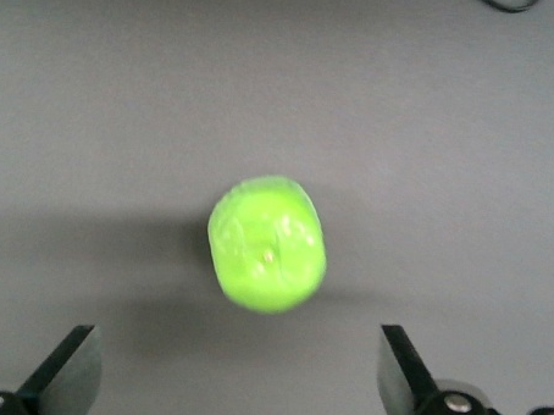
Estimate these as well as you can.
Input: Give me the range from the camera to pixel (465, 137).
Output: Approx. 0.297m.
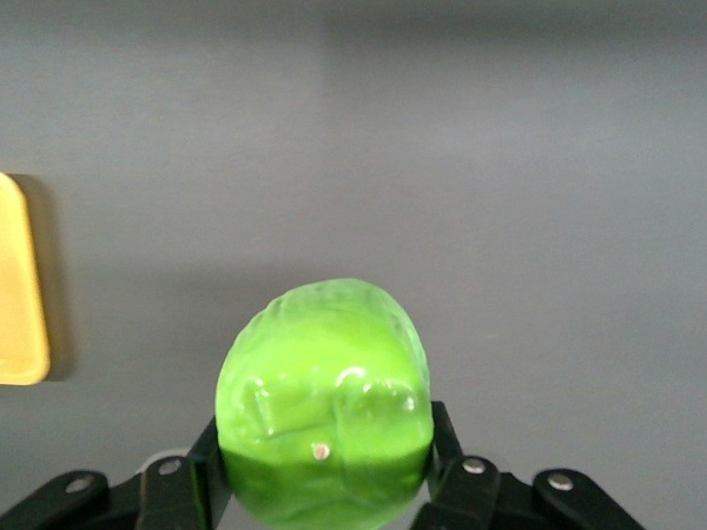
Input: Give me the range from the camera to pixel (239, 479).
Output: Approx. 0.126m.
